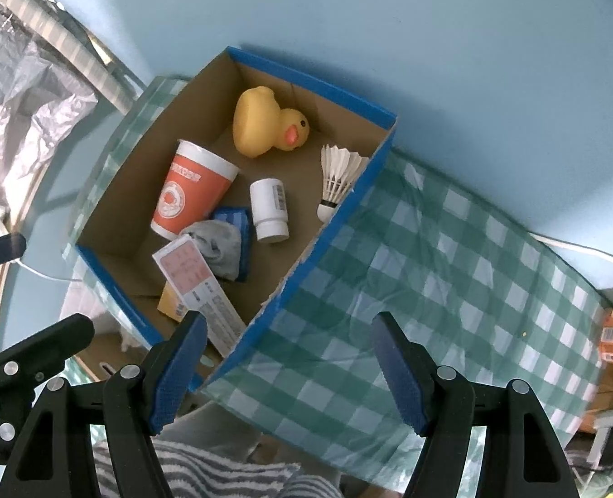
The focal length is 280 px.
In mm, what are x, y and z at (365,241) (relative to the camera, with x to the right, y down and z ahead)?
(65, -9, 303)

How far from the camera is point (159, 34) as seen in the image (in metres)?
0.27

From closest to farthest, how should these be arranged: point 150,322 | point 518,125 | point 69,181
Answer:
point 518,125 < point 150,322 < point 69,181

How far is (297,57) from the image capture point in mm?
242

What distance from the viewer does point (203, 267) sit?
0.23 metres

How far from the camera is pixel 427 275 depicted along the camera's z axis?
289 mm

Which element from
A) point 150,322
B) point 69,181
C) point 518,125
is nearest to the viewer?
point 518,125

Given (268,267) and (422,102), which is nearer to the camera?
(422,102)

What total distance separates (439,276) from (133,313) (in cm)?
32.1

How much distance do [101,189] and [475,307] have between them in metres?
0.56

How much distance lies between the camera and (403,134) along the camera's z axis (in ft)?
0.92

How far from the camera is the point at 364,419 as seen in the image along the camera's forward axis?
10.64 inches

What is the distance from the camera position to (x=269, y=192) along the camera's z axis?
0.29m

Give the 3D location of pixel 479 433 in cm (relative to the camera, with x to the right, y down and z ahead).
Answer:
(22.3, 23.3, 24.4)

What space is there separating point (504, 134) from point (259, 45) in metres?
0.26

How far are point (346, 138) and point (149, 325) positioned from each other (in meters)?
0.28

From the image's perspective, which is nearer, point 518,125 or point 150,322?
point 518,125

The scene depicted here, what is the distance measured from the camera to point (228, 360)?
8.56 inches

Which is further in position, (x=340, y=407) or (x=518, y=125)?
(x=340, y=407)

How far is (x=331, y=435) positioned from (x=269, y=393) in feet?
0.30

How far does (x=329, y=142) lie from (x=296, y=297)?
18.4 centimetres

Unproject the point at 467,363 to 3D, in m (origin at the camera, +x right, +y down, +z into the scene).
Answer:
(0.188, 0.131, 0.263)

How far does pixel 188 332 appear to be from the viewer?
0.301 feet
